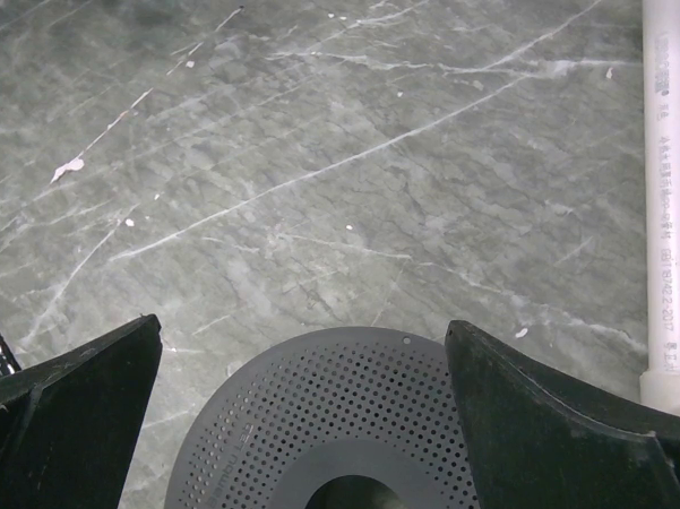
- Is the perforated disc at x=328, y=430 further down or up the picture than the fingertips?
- down
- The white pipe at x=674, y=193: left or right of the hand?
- right
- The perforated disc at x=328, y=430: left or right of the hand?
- right
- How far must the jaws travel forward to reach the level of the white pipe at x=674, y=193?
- 12.7 cm
